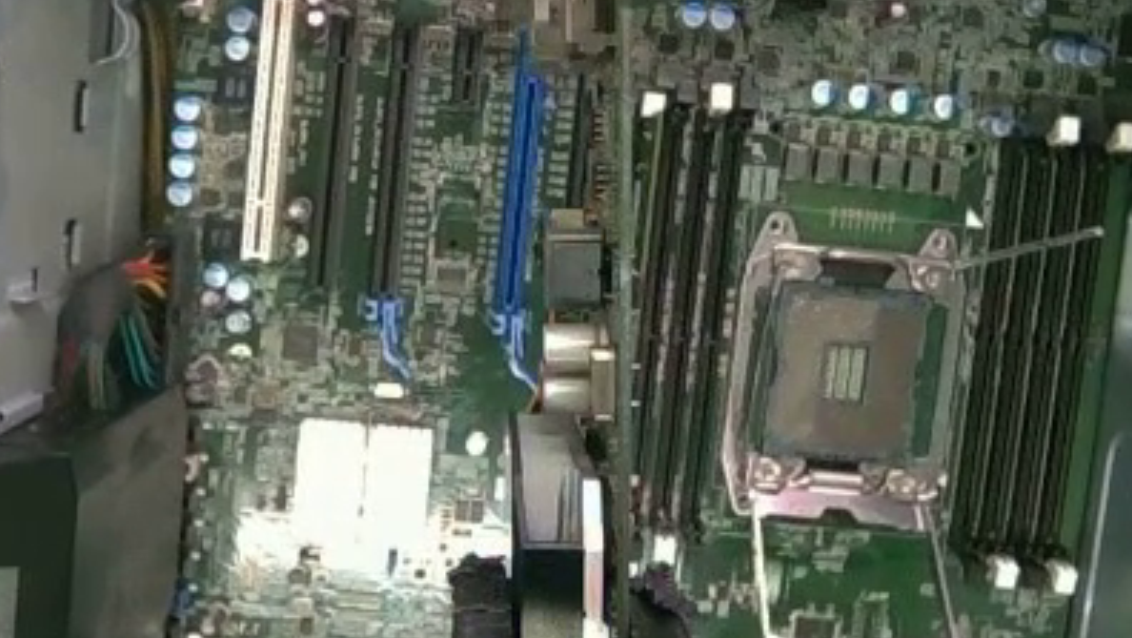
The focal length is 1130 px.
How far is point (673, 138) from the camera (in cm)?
36.8
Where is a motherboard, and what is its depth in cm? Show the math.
Position in the image: (873, 90)
Edge pixels: (202, 281), (1108, 296)
Size in the image = √((1108 − 202)² + (296 − 281)²) = 906 px
Physical size ≈ 30.3 cm
Distance from the camera = focal length × physical size ÷ size in the image = 1130 × 30.3 ÷ 906 = 37.8 cm
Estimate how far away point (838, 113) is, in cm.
37.2
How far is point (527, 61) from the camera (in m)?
0.365
